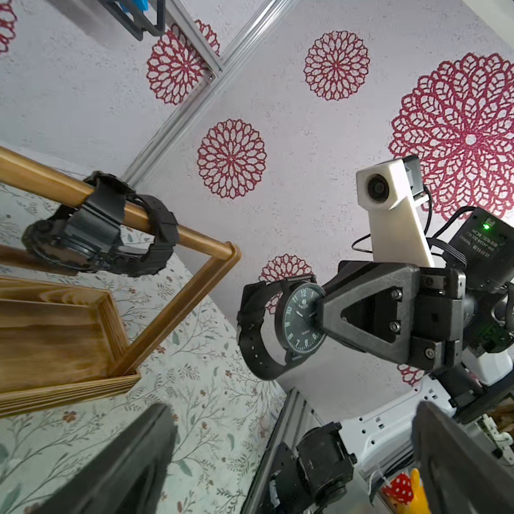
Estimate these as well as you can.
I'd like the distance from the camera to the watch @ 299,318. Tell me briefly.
Roughly 16.4 cm.
